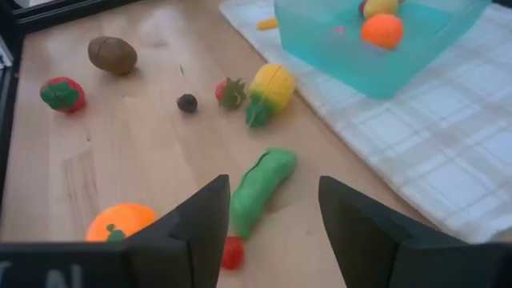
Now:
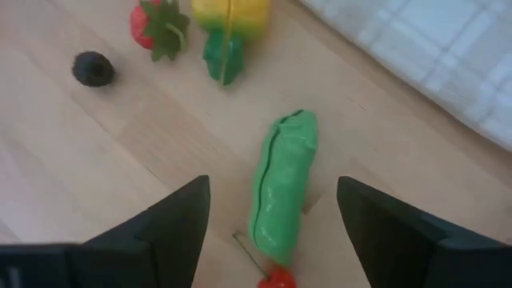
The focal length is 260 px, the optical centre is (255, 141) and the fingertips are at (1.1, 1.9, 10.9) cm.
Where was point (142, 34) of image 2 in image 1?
[220, 92]
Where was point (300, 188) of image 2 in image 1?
[269, 187]
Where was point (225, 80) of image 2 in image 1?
[251, 124]
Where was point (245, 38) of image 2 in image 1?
[270, 107]
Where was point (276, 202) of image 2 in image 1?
[250, 189]
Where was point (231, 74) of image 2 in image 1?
[256, 123]
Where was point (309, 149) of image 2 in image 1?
[283, 164]
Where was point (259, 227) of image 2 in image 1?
[234, 200]
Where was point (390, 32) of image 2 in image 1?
[356, 129]
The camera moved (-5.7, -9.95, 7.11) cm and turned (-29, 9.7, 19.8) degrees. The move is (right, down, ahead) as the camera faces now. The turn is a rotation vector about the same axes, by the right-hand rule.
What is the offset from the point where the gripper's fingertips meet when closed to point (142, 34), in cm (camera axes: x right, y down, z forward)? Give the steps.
Match in image 1: (220, 92)
Lens distortion: small
Corrected for the turn = (220, 92) rotated by (29, -9.7, -19.8) degrees = (111, -48)
Disparity in y = -48 - 34 = -82 px
Pixels from centre = -48 - 141 = -189 px
Depth = (focal length · move down - pixels from centre · move ahead) / disparity = (260 · (-9.95) - (-189) · 7.11) / (-82) = (-2587 - (-1343.79)) / (-82) = -1243.21 / (-82) = 15.2 cm
Right of the camera = (x - centre x) · depth / focal length = (142 - 255) · 15.2 / 260 = -6.6 cm
Down from the camera = (y - centre y) · depth / focal length = (34 - 141) · 15.2 / 260 = -6.3 cm
From the fingertips = (right, down, depth) - fingertips = (-6.6, -6.3, 15.2) - (1.1, 1.9, 10.9) = (-7.7, -8.2, 4.3) cm
If I closed now, would that point be between the fingertips? no
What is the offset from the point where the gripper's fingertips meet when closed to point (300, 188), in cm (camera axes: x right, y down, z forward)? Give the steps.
Match in image 1: (269, 187)
Lens distortion: small
Corrected for the turn = (269, 187) rotated by (29, -9.7, -19.8) degrees = (216, 54)
Disparity in y = 54 - 188 = -134 px
Pixels from centre = 54 - 141 = -87 px
Depth = (focal length · move down - pixels from centre · move ahead) / disparity = (260 · (-9.95) - (-87) · 7.11) / (-134) = (-2587 - (-618.57)) / (-134) = -1968.43 / (-134) = 14.7 cm
Right of the camera = (x - centre x) · depth / focal length = (300 - 255) · 14.7 / 260 = 2.5 cm
Down from the camera = (y - centre y) · depth / focal length = (188 - 141) · 14.7 / 260 = 2.7 cm
From the fingertips = (right, down, depth) - fingertips = (2.5, 2.7, 14.7) - (1.1, 1.9, 10.9) = (1.4, 0.8, 3.8) cm
If I closed now, would that point be between the fingertips? no
